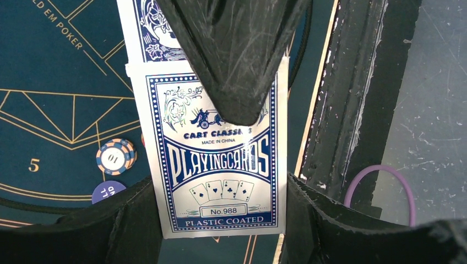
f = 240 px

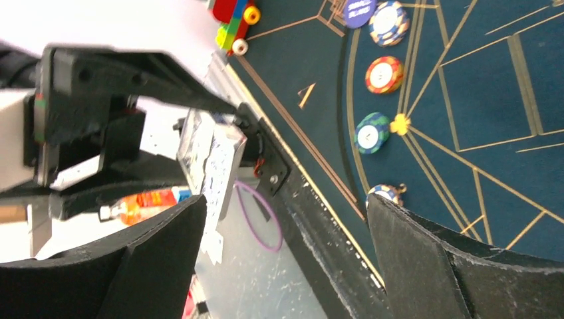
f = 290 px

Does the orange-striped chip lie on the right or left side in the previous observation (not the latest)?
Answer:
Left.
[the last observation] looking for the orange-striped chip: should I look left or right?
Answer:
Right.
